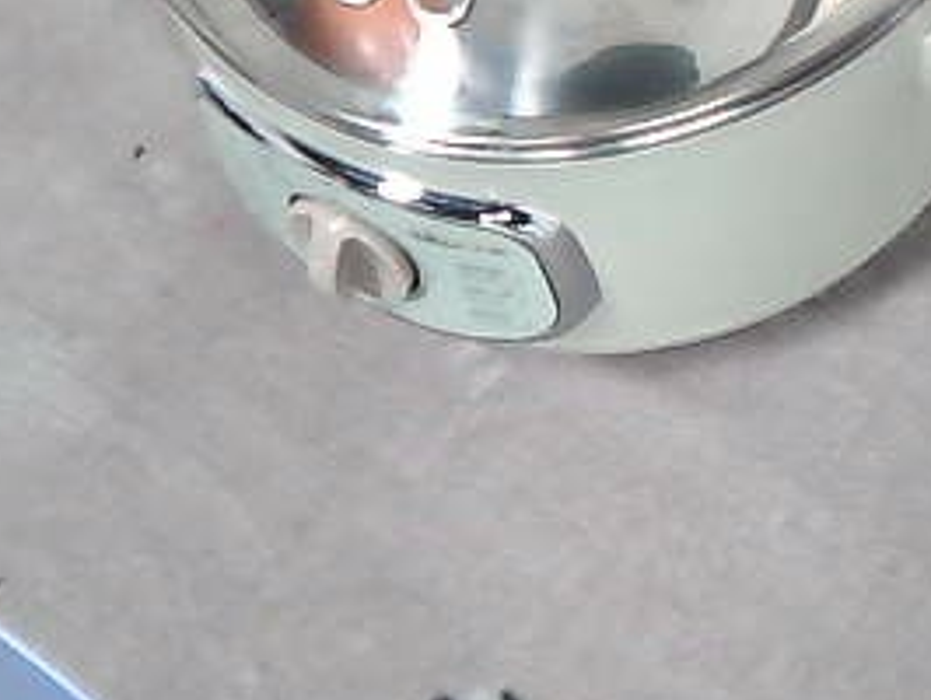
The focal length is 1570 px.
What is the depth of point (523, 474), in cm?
48.3
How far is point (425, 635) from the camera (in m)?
0.47
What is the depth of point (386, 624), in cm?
47.4
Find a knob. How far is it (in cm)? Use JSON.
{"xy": [351, 260], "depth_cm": 41.7}
